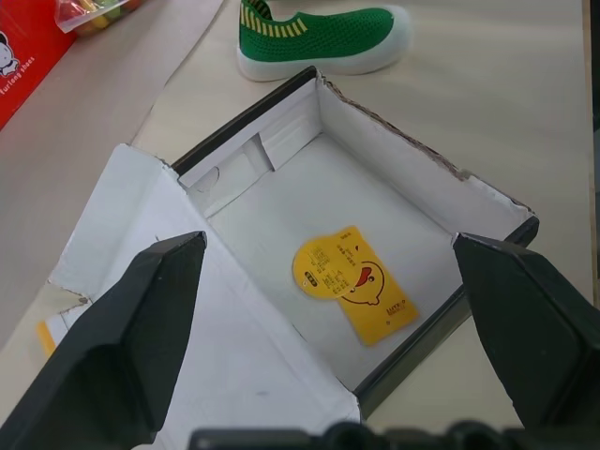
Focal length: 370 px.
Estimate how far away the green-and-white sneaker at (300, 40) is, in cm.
33.5
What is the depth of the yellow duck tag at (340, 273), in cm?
24.9
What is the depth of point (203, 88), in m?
0.35
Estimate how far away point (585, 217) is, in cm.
23.3
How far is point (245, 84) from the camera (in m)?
0.35
